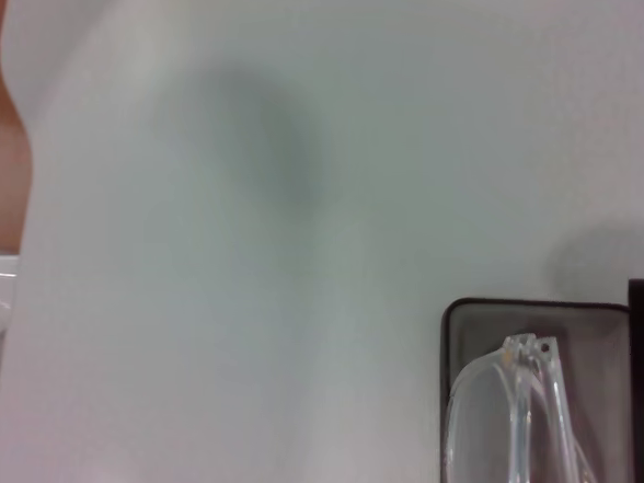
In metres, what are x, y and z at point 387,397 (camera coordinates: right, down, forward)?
(0.024, 0.058, 0.247)

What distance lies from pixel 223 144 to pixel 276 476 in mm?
130

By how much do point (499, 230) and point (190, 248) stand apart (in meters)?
0.121

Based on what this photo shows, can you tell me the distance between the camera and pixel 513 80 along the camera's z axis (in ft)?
0.882

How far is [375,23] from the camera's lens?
0.904 ft

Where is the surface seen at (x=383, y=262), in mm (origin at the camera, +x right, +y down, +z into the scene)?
(24, 8, 256)

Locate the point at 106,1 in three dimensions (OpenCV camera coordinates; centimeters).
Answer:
(-9.1, -10.1, 28.2)

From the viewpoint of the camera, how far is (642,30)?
0.892 ft

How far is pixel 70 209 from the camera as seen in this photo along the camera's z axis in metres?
0.265

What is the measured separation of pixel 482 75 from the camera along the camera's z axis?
0.270 metres

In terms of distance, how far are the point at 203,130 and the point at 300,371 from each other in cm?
10.4

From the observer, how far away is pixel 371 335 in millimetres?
251

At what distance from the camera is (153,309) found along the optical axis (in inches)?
10.08

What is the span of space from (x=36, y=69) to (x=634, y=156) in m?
0.244

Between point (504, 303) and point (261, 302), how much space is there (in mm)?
92

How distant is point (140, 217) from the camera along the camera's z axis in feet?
0.863

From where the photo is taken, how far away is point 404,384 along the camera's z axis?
24.8cm
